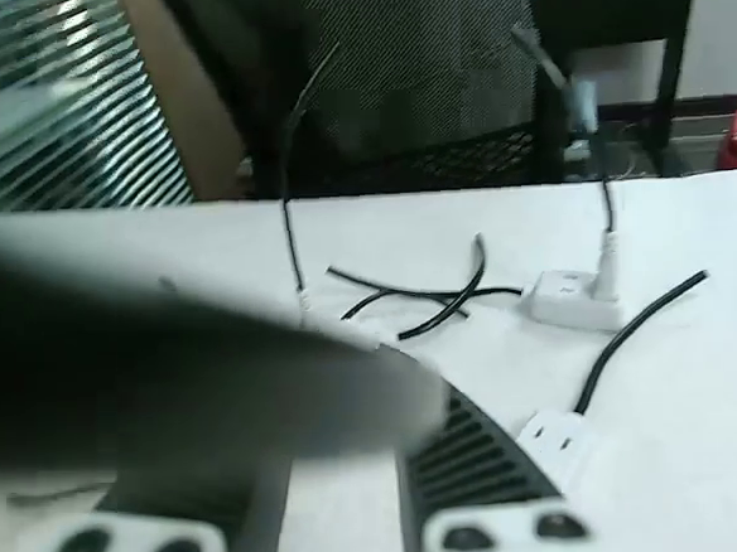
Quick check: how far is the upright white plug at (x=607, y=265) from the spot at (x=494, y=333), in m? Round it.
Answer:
It's about 0.07 metres.
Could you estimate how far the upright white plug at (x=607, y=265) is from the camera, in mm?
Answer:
Its depth is about 297 millimetres.
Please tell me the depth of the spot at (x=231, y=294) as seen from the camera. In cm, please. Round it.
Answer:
About 42 centimetres.
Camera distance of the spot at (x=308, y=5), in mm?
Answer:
It's about 587 millimetres away.
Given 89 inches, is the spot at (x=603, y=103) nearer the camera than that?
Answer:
Yes.
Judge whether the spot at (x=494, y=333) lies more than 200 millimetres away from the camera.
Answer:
Yes.
